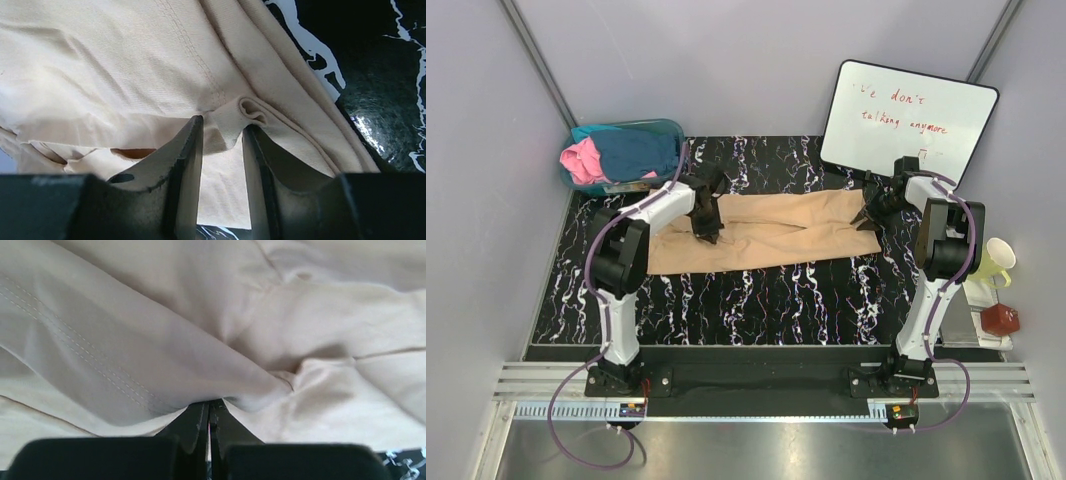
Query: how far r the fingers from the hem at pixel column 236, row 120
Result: 21mm
